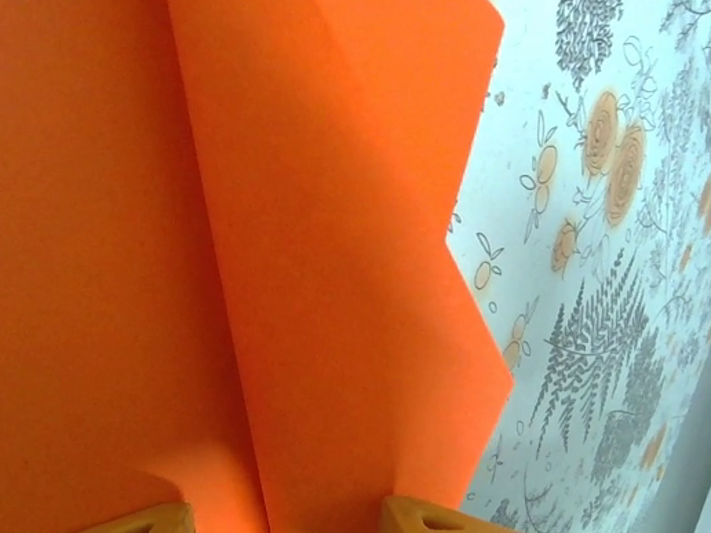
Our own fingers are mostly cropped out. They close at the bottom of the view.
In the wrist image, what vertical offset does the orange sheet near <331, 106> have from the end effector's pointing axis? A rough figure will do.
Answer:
It's 7 centimetres up.
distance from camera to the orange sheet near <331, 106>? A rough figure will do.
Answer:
I'd estimate 8 centimetres.
